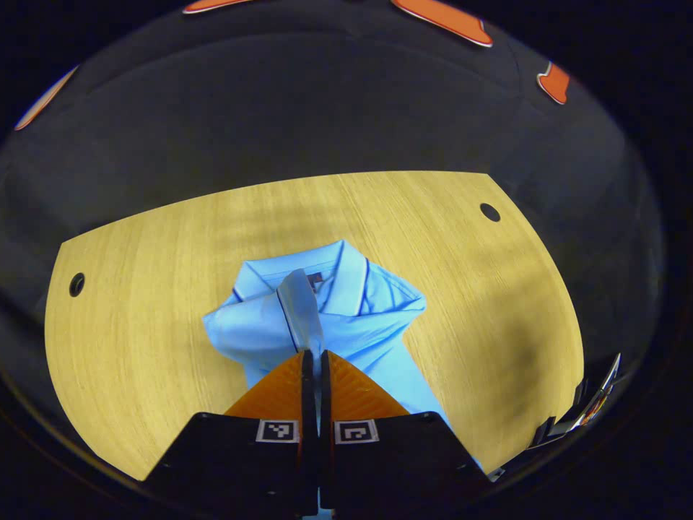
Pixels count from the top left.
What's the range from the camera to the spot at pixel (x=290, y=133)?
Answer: Approximately 0.326 metres.
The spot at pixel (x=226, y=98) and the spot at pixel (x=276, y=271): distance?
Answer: Approximately 0.309 metres.
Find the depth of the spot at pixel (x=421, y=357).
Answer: Approximately 0.264 metres.
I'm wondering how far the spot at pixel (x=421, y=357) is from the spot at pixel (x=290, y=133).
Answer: Approximately 0.429 metres.
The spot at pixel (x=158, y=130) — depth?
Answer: Approximately 0.210 metres.
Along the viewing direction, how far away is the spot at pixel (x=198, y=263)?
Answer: Approximately 0.299 metres.
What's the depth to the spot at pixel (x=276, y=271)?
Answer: Approximately 0.302 metres.
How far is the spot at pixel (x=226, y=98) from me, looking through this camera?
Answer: Approximately 0.224 metres.
